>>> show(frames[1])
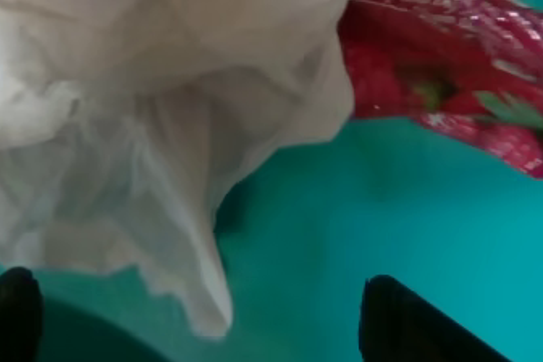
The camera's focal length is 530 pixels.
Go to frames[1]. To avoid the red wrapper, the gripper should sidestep left.
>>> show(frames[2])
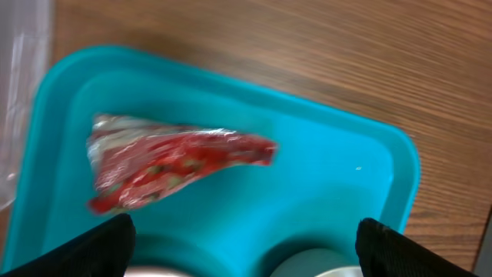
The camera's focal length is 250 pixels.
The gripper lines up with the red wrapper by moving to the left.
